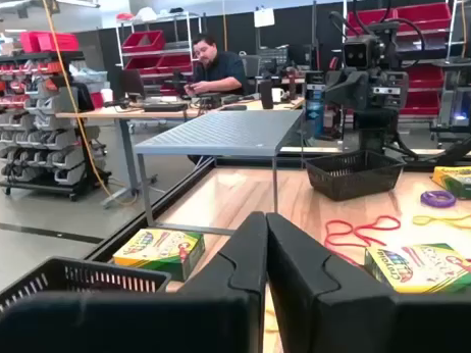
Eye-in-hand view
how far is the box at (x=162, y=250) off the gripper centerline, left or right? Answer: Centering the tool tip on the box at (x=162, y=250) calls for a sideways translation of 0.104 m left.
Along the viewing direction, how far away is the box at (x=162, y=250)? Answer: The distance between the camera and the box at (x=162, y=250) comes out to 0.416 m.
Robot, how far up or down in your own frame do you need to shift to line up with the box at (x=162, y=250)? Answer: Relative to where the jaws point in the wrist view, the box at (x=162, y=250) is 0.179 m down.
